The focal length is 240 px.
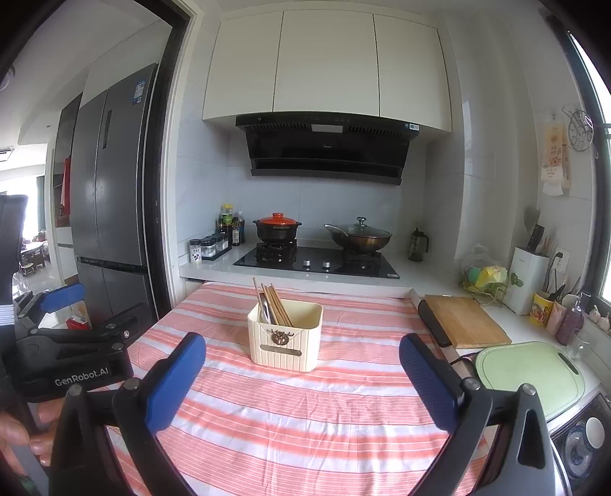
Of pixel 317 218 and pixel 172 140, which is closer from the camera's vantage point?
pixel 172 140

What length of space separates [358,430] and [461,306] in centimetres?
58.0

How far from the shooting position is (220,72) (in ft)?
2.888

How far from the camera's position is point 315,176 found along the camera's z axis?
1302 mm

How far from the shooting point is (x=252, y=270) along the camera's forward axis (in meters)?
0.995

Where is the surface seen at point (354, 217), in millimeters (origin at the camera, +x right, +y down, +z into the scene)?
(327, -285, 1408)

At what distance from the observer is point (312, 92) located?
88.4 centimetres

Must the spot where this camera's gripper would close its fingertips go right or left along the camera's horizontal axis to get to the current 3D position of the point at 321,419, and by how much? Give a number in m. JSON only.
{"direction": "right", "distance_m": 0.037}

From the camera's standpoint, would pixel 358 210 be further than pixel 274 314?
Yes

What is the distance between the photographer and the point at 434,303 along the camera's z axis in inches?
27.59

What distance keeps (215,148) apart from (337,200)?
80.2 centimetres

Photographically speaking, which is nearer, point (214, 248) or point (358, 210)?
point (214, 248)

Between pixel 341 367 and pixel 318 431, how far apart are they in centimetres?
19.3

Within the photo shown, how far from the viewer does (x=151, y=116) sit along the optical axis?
726 millimetres

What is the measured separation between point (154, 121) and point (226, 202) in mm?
762

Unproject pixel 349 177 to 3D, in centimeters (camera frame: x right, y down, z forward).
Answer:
(27.7, -49.8, 127.5)

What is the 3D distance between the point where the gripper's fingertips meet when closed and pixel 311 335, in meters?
0.371

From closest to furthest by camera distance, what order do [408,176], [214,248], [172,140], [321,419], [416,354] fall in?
[416,354]
[321,419]
[172,140]
[214,248]
[408,176]

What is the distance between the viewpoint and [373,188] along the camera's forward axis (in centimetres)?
134.3

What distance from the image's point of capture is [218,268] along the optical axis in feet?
3.313

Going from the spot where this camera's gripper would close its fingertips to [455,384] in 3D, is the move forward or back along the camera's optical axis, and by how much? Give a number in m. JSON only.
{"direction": "back", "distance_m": 0.058}

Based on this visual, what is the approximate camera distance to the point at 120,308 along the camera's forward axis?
107.5 cm

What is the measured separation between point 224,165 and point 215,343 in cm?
116.1

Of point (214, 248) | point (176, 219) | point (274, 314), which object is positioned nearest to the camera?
point (274, 314)

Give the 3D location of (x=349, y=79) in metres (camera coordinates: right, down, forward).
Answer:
(0.225, -0.871, 0.843)

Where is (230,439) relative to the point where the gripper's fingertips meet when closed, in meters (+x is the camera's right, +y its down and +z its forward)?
(-0.128, 0.275, 0.187)

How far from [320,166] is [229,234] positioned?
663 mm
